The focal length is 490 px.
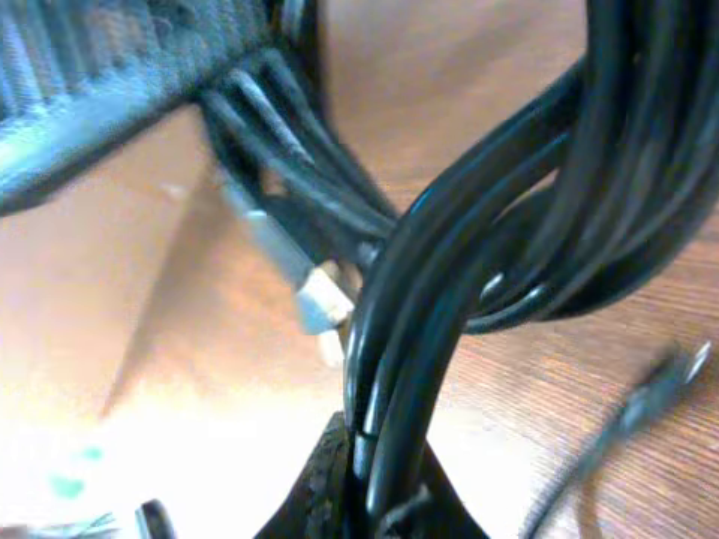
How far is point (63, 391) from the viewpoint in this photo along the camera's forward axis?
75.2cm

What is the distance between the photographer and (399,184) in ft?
1.161

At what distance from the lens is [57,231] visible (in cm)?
71.9

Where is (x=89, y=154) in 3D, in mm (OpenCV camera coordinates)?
(-55, -24, 102)

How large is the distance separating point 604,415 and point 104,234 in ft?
2.470

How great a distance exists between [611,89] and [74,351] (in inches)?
33.30

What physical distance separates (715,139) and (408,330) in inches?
1.84

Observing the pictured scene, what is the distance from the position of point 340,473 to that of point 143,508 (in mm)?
523

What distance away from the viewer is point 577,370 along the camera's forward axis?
7.83 inches

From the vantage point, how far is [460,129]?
1.043 ft

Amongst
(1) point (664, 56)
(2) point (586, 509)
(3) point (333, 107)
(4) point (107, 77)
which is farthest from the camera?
(3) point (333, 107)

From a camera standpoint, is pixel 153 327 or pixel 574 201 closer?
pixel 574 201

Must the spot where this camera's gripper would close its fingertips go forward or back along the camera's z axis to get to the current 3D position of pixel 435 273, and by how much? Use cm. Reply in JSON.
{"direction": "back", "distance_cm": 2.6}

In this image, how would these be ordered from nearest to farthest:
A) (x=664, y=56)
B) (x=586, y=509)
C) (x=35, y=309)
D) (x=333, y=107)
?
(x=664, y=56) < (x=586, y=509) < (x=333, y=107) < (x=35, y=309)

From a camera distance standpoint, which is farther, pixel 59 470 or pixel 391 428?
pixel 59 470

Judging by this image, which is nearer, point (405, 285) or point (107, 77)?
point (405, 285)

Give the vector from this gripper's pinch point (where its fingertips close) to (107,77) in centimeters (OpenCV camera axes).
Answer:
(-5.4, -7.3, 0.3)

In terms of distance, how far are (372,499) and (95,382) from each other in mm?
830

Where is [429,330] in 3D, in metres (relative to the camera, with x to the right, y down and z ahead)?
(0.010, 0.008, 0.068)

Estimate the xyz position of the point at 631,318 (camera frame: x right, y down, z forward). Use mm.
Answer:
(109, 19, 188)

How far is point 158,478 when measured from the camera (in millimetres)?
523

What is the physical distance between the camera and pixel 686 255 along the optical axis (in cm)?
17.9

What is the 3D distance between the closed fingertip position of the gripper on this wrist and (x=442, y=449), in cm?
16.1

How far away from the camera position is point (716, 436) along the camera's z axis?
153 mm

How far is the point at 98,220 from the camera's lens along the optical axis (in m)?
0.745

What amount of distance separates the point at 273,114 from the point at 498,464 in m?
0.180

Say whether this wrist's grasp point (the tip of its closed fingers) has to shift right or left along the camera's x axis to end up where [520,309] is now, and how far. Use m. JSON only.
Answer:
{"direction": "right", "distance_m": 0.021}
